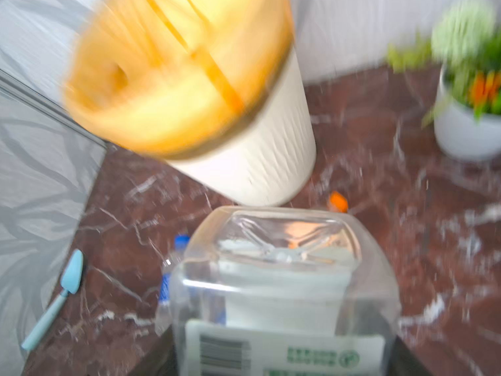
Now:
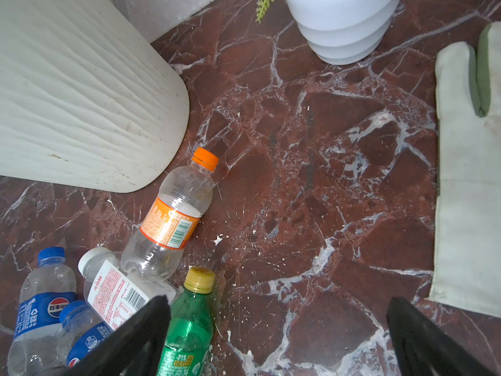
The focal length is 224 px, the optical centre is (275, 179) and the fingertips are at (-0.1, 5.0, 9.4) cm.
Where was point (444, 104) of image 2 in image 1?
out of view
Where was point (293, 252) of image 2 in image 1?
[406, 297]
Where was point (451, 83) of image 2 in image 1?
out of view
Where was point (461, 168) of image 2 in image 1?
out of view
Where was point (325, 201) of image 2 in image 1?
[438, 265]
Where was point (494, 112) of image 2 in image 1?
out of view
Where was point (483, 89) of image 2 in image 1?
out of view
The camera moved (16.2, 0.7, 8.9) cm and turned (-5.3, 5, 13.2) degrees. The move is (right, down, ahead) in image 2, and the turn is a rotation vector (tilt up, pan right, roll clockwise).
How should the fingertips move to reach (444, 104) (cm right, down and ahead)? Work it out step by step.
Same point in image 1: out of view, so can't triangulate
Depth ≈ 22.0 cm
Right of the camera ≈ 16.7 cm
Down from the camera ≈ -7.0 cm
Offset = (right, down, depth) − fingertips = (16.7, -7.0, 22.0) − (-0.1, 5.0, 9.4) = (16.8, -12.0, 12.6) cm
If I closed now, would that point be between the fingertips? no
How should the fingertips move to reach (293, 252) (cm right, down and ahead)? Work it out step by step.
Same point in image 1: (406, 297)
Lens distortion: small
Without the rotation = (406, 297) rotated by (5.3, -5, -13.2) degrees = (396, 239)
Shift in x = 396 − 293 = 103 px
Pixels from centre = 396 − 275 = 121 px
Depth = (focal length × move right − pixels from centre × move ahead) / shift = (224 × 16.2 − 121 × 8.9) / 103 = (3628.8 − 1076.9) / 103 = 2551.9 / 103 = 24.8 cm
Right of the camera ≈ 2.1 cm
Down from the camera ≈ 7.6 cm
Offset = (right, down, depth) − fingertips = (2.1, 7.6, 24.8) − (-0.1, 5.0, 9.4) = (2.2, 2.6, 15.4) cm
If I closed now, would that point be between the fingertips? no
